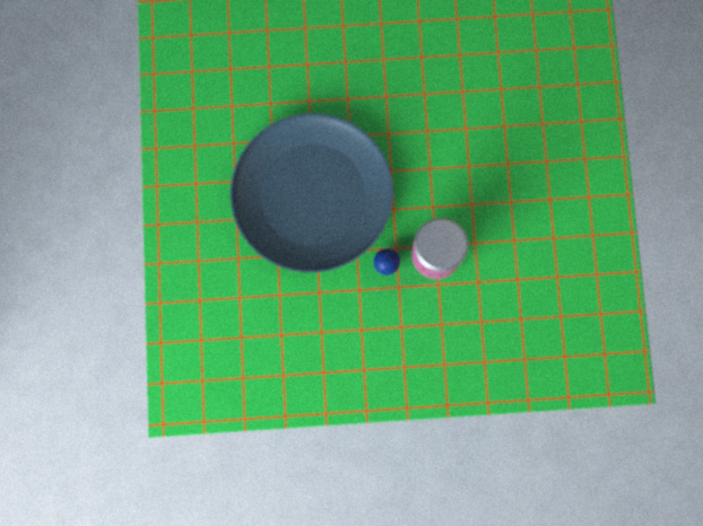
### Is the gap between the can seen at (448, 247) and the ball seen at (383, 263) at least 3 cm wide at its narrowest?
no

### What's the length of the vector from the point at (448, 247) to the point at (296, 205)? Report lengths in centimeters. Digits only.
26

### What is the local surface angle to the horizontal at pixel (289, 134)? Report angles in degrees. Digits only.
21

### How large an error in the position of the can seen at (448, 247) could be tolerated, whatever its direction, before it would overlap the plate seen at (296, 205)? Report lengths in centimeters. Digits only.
5

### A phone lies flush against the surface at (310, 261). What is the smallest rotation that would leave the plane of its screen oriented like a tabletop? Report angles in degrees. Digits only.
24

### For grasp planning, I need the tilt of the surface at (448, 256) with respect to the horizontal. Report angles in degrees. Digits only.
0

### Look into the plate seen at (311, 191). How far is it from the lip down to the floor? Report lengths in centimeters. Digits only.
2

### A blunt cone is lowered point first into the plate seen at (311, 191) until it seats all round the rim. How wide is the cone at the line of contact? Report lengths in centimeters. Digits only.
24

